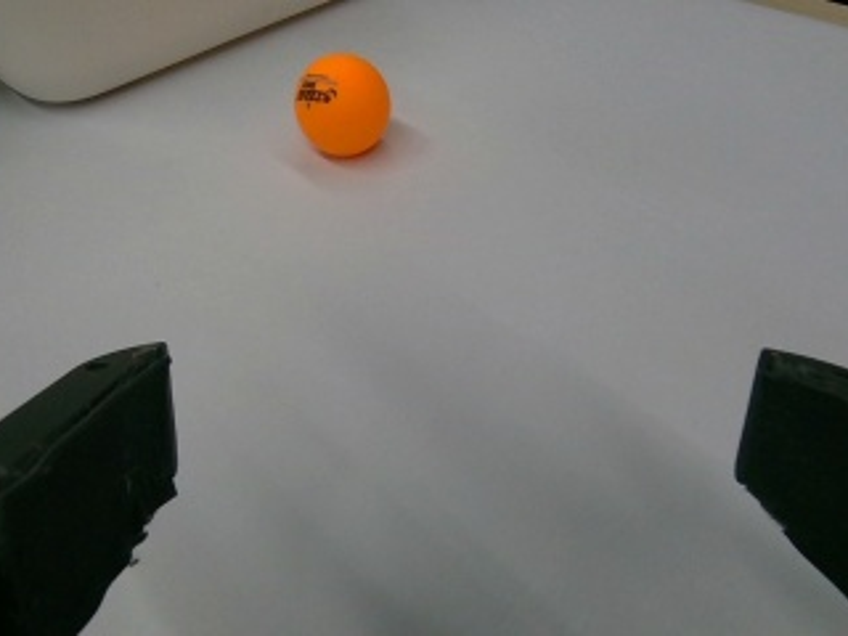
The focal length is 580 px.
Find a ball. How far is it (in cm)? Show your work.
Position in the image: (343, 102)
Endpoints: (343, 54), (343, 157)
Size in pixels = 157 - 54 = 103 px
Physical size ≈ 4.0 cm
Distance from the camera = focal length * physical size / size in pixels = 580 * 4.0 / 103 = 22.5 cm
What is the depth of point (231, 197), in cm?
23.5
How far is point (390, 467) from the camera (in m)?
0.15
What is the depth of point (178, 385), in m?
0.18
